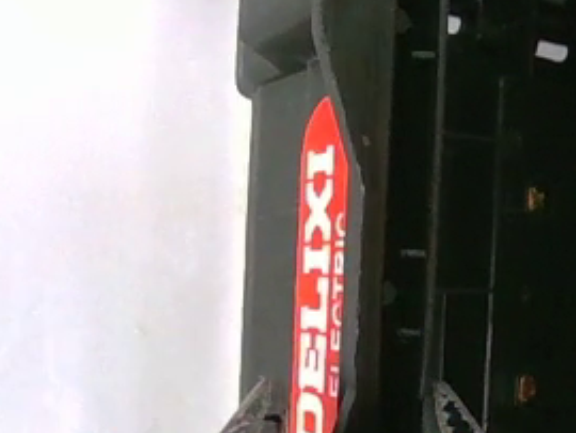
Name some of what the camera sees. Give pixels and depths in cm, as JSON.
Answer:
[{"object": "red DELIXI label", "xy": [316, 259], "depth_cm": 14.5}]

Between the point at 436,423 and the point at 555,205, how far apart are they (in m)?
0.11

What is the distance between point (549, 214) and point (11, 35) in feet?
1.25

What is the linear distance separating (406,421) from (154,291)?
0.45 m

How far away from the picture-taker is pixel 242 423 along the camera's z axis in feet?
0.39

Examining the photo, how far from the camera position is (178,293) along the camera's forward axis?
580 mm

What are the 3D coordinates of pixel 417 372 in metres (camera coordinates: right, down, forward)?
(0.021, 0.026, 0.136)

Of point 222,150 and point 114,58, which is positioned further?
point 222,150

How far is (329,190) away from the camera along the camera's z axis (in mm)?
145

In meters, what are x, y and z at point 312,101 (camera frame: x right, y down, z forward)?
(0.005, -0.021, 0.155)

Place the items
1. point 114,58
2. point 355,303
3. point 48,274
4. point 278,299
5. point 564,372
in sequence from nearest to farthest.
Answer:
point 355,303 < point 278,299 < point 564,372 < point 48,274 < point 114,58

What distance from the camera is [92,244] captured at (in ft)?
1.75

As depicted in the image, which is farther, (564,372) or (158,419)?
(158,419)

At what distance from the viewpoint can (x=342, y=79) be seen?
0.459ft

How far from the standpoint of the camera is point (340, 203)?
0.14 metres

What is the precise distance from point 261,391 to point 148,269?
43.4 cm

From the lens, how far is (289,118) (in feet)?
0.54

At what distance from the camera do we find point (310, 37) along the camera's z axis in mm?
152
